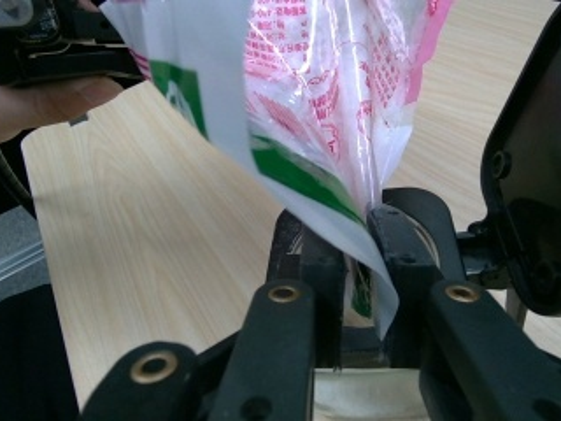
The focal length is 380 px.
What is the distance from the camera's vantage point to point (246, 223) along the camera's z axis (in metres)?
0.288

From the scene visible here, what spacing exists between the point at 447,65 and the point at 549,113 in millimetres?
307

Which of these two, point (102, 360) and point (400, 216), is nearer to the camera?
point (400, 216)

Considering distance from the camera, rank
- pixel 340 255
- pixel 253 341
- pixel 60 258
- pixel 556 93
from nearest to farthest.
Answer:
1. pixel 253 341
2. pixel 340 255
3. pixel 556 93
4. pixel 60 258

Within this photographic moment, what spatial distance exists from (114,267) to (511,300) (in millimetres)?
257

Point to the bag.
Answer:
[323,132]

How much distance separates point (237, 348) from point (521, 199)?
10.8cm

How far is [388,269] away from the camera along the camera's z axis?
3.18 inches

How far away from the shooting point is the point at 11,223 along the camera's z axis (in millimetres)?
1507

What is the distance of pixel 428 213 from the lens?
15.0cm

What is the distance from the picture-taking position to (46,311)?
0.388 meters

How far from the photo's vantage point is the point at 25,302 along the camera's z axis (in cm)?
40.5

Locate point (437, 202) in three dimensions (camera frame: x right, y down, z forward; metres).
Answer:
(0.066, -0.003, 0.154)

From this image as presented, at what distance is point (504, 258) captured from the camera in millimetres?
124

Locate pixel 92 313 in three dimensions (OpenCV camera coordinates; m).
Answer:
(-0.125, 0.068, 0.266)

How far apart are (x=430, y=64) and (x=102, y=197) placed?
34.5 centimetres

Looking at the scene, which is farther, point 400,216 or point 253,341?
point 400,216

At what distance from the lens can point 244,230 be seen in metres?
0.284
